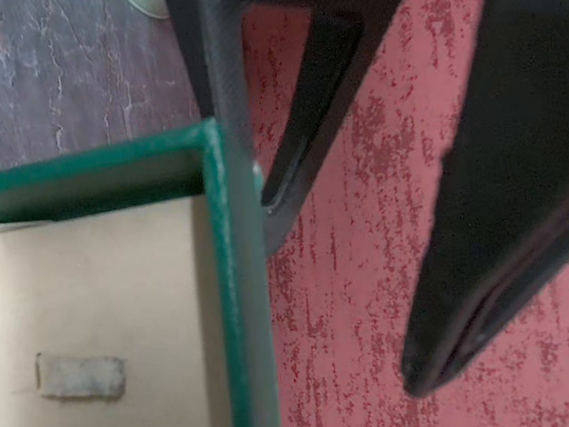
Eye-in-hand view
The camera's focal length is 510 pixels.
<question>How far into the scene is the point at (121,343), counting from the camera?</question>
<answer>9.6 centimetres</answer>
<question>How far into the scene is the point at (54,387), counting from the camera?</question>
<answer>9.4 centimetres</answer>
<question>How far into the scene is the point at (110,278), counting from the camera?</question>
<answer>9.7 centimetres</answer>
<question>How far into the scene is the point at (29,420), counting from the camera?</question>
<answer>9.7 centimetres</answer>
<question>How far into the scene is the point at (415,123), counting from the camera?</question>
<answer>44.8 centimetres</answer>
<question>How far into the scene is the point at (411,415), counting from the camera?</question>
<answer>41.1 centimetres</answer>
